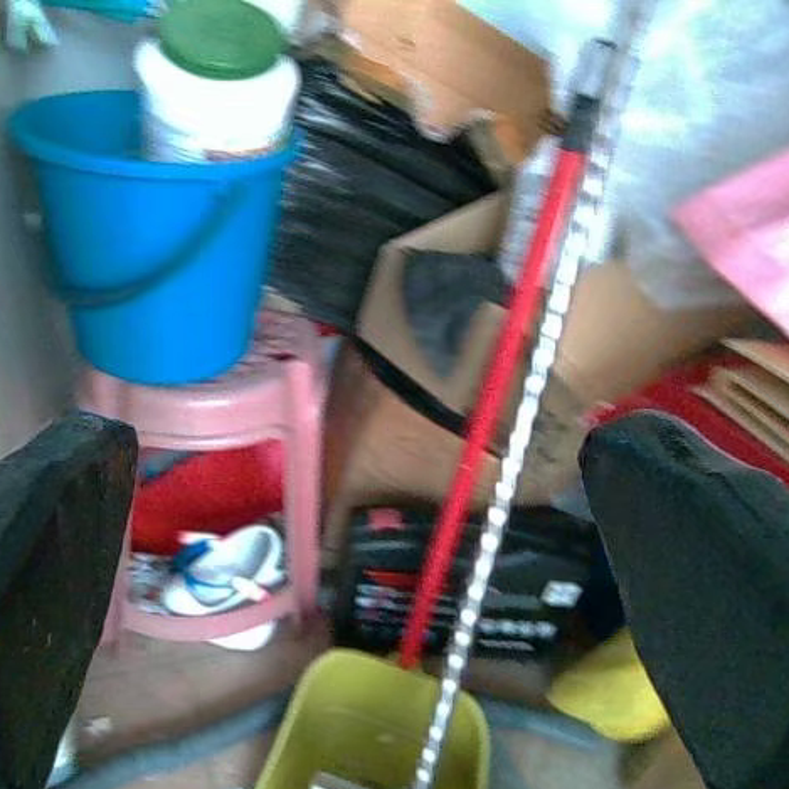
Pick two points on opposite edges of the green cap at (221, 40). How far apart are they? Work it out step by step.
Real span ≈ 10.9 cm
Opposite edges: (158, 40), (288, 40)
Apparent span = 288 − 158 = 130 px
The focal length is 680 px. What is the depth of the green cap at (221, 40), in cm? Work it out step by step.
Distance from the camera = focal length × real span ÷ apparent span = 680 × 10.9 ÷ 130 = 57.0 cm
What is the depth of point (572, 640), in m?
0.913
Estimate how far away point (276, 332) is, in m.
0.829
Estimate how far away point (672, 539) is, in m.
0.079
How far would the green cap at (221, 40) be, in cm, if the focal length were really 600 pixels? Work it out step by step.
Distance from the camera = focal length × real span ÷ apparent span = 600 × 10.9 ÷ 130 = 50.3 cm
